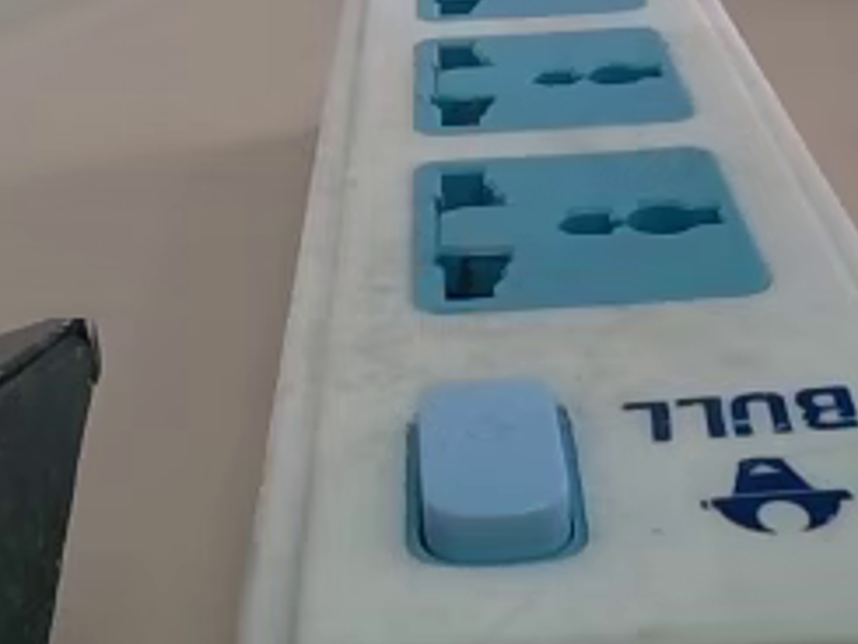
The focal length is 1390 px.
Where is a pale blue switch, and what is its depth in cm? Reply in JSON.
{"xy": [495, 491], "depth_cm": 9.6}
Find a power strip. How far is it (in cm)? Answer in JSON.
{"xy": [649, 579], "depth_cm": 9.1}
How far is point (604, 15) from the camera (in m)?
0.194
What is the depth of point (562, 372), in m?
0.114
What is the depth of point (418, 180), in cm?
15.1
